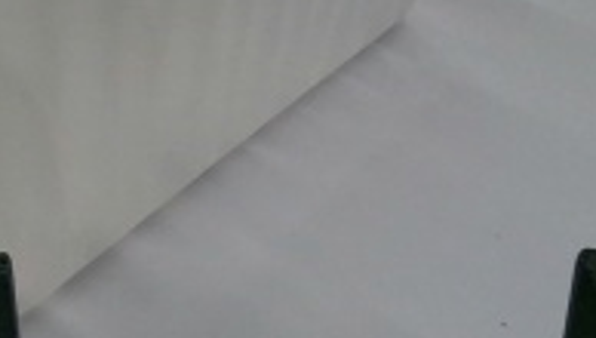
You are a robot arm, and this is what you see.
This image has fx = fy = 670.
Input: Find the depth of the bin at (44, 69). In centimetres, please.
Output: ~10.9 cm.
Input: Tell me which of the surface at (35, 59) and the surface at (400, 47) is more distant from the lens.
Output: The surface at (400, 47).
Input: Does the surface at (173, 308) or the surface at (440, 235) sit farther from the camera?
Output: The surface at (440, 235).
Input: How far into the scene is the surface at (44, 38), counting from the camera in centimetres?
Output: ~10.5 cm.
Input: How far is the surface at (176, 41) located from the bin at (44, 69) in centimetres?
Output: ~3.6 cm.
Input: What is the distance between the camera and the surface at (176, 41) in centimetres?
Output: ~13.9 cm.
